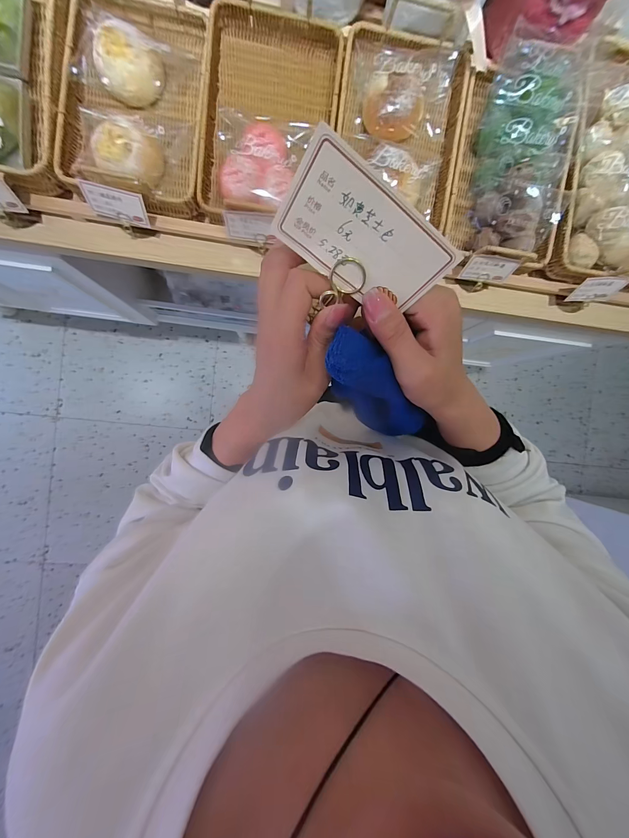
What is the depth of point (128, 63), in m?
0.44
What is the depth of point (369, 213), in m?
0.16
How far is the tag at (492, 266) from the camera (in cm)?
54.7
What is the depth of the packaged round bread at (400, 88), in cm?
49.6
